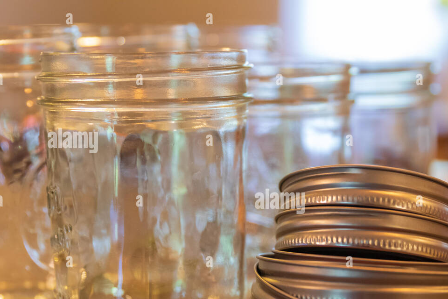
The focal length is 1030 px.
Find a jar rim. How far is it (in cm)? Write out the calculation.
Position in the image: (138, 62)
Edges: (41, 66), (245, 59)
Size in the image = sqrt((245 - 41)^2 + (66 - 59)^2) = 204 px
Real size ≈ 8.4 cm
Distance from the camera = focal length * real size / size in the image = 1030 * 8.4 / 204 = 42.4 cm
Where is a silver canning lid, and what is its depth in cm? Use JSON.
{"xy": [379, 286], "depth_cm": 39.3}
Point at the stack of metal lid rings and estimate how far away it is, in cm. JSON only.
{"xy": [367, 285], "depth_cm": 39.3}
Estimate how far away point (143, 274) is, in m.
0.436
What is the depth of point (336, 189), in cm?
41.3
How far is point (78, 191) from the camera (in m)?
0.439
